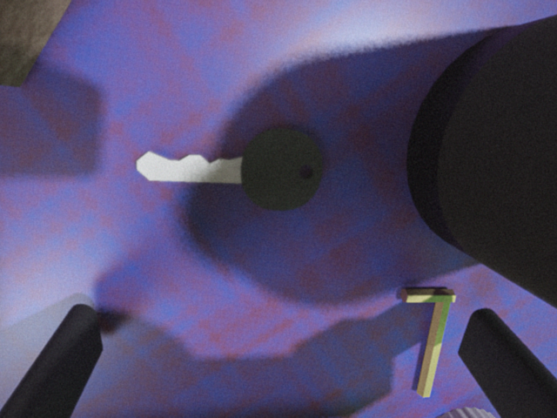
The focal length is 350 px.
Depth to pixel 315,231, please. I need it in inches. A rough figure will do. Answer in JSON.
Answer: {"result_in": 4}
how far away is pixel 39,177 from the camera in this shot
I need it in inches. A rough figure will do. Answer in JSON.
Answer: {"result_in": 3}
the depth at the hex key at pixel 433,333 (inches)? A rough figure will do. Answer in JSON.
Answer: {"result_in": 5}
